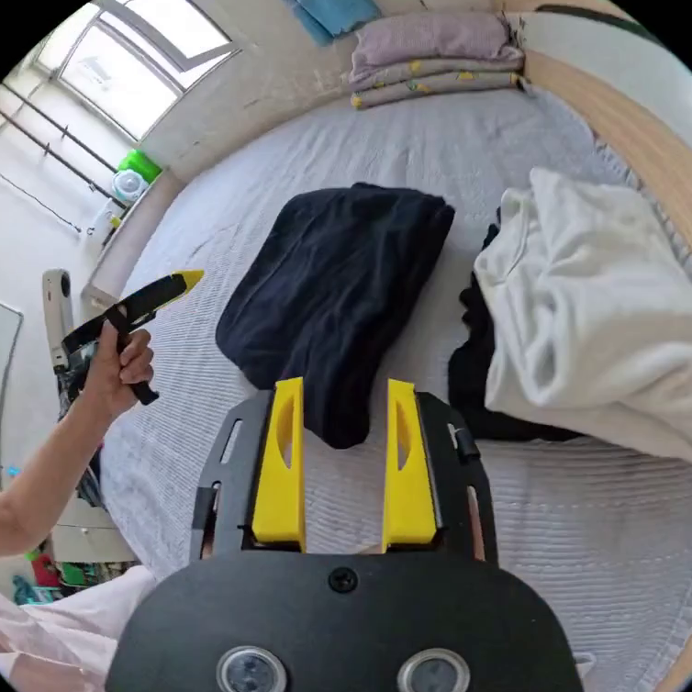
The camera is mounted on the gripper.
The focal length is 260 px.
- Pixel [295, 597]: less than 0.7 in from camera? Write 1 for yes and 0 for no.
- 0
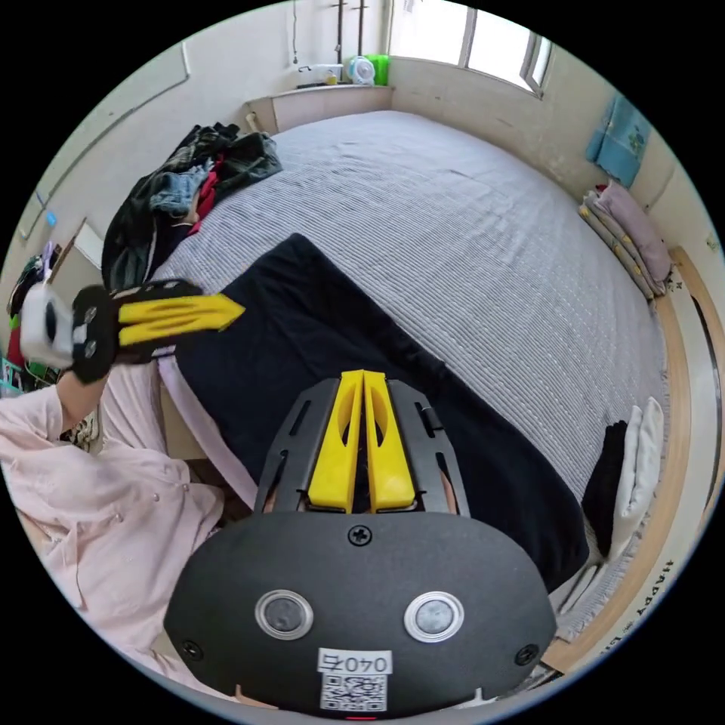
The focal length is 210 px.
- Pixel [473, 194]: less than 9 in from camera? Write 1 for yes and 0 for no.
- 0
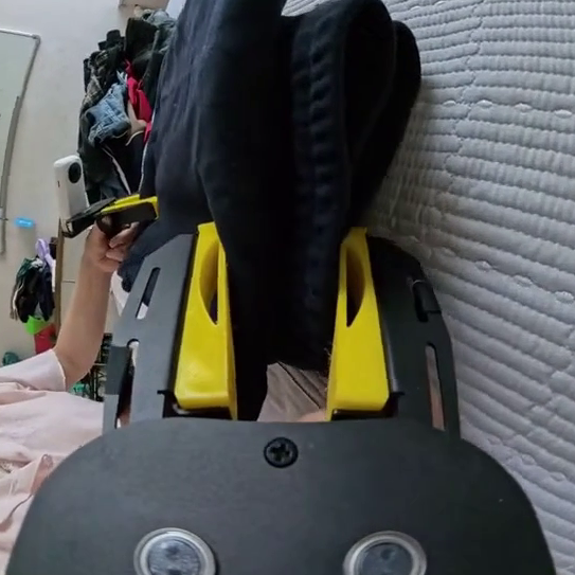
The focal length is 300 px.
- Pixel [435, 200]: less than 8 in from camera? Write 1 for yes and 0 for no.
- 1
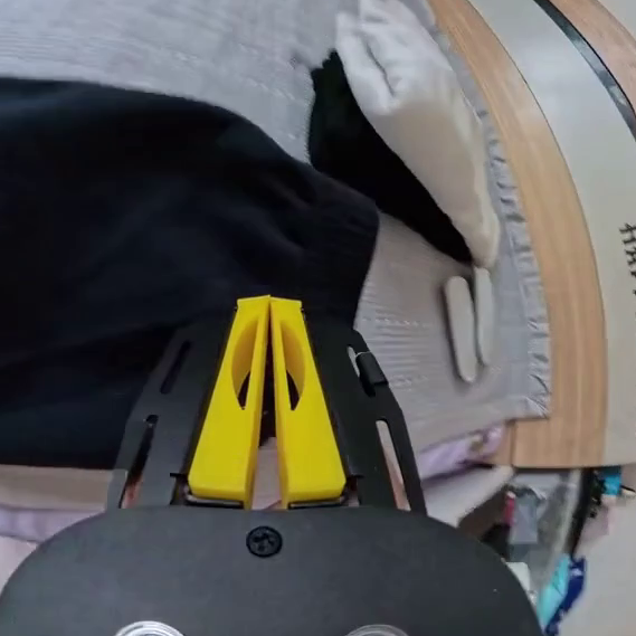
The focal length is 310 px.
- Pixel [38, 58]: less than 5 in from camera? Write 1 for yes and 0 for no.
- 0
